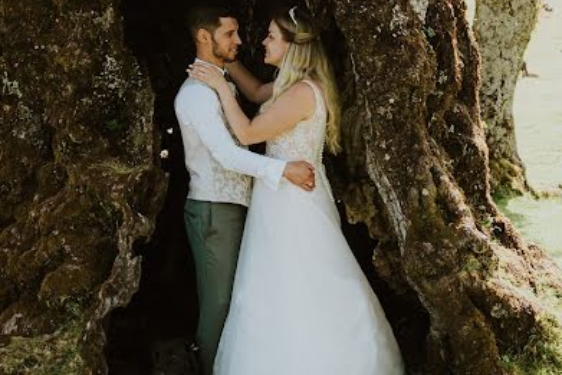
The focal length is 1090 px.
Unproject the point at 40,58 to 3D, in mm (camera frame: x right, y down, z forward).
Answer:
(-1729, -938, 7925)

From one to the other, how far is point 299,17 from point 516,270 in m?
2.41

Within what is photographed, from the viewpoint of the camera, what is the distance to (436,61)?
7.68 metres

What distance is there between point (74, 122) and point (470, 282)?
9.87 ft

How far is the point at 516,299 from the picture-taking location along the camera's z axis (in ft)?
24.6

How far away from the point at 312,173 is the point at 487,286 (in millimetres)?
1443

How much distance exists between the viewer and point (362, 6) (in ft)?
24.0

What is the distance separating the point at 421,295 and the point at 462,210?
0.66 metres

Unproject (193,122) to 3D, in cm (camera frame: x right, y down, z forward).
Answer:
(-60, -45, 754)

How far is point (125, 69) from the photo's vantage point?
25.8 feet

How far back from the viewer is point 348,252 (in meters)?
7.91

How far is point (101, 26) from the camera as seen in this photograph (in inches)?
306

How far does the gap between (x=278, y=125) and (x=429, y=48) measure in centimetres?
119

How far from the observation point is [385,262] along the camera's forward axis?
792cm

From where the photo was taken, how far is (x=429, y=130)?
778 cm

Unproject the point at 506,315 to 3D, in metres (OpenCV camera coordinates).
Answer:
(1.56, 0.88, 7.48)

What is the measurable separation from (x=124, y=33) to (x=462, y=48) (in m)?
2.52

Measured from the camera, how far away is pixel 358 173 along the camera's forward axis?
7.97m
